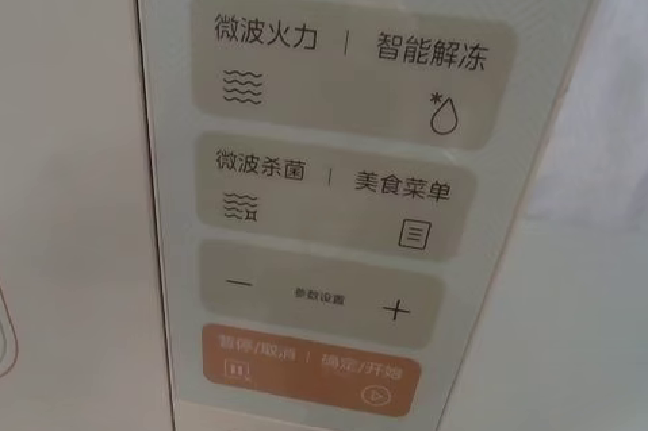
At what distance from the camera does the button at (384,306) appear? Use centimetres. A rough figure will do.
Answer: 13 cm
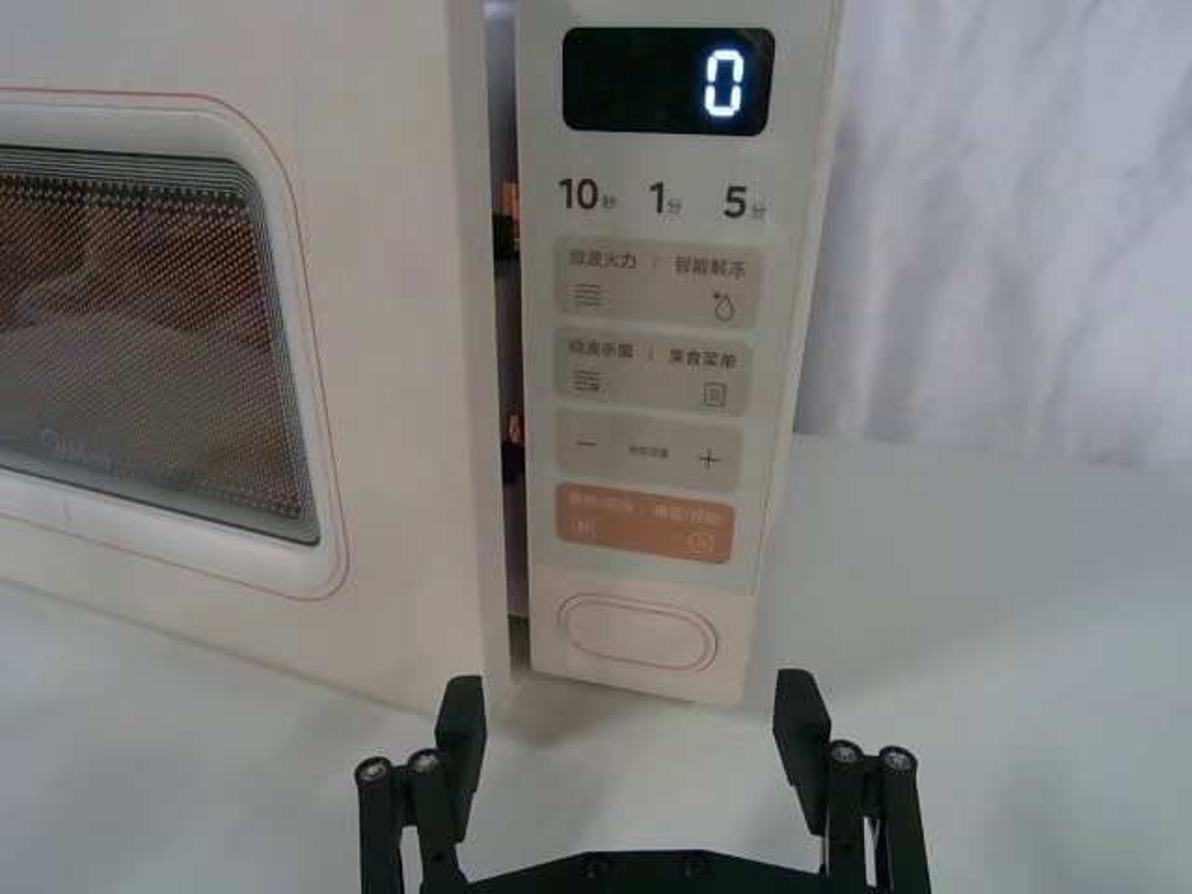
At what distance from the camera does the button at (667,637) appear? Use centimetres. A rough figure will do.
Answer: 26 cm
